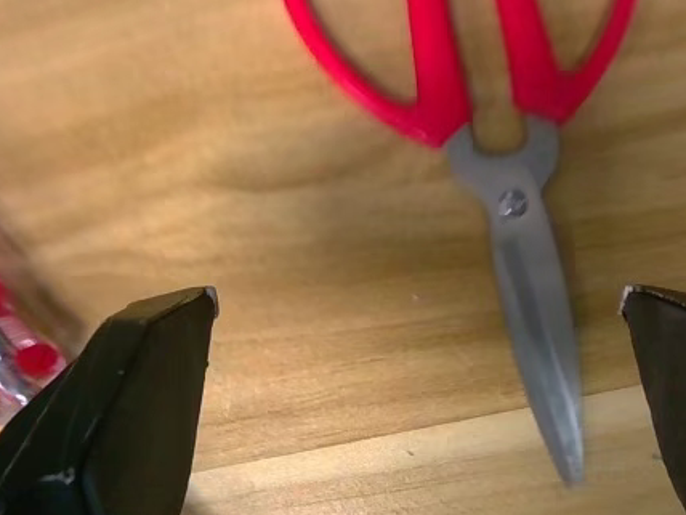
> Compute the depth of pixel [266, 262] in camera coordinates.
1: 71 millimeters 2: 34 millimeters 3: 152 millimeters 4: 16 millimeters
3
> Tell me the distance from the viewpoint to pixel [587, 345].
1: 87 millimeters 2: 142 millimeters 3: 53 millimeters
2
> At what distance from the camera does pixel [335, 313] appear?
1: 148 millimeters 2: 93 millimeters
1
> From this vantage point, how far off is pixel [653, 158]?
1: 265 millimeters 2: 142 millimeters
2
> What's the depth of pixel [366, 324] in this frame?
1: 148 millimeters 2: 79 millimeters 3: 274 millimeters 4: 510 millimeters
1
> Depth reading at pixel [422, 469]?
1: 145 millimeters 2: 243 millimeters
1
